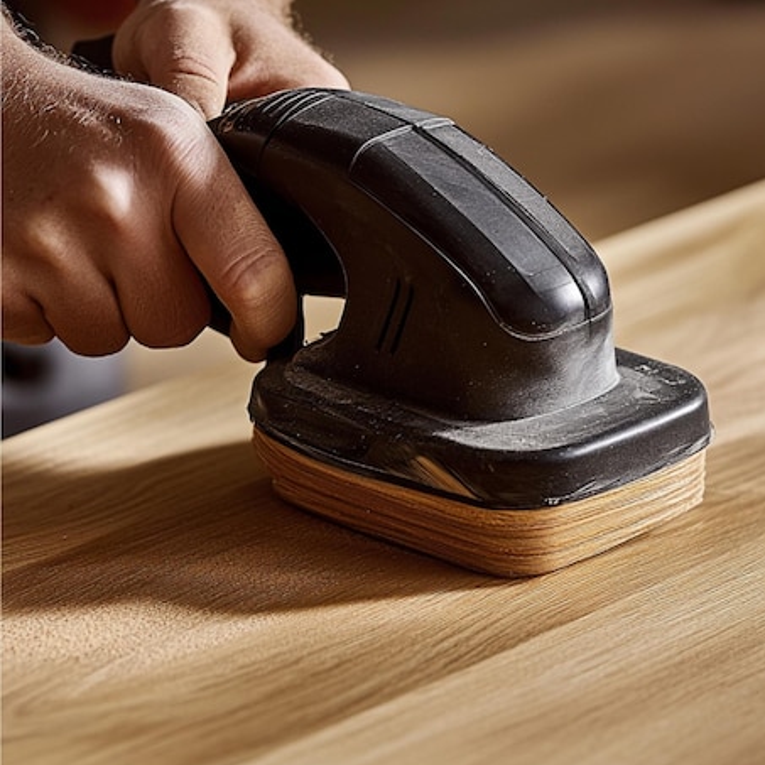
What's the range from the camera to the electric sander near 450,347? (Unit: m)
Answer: 0.852
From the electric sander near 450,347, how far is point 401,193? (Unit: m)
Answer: 0.048
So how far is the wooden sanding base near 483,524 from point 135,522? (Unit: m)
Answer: 0.120
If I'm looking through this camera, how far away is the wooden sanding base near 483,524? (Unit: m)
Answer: 0.847
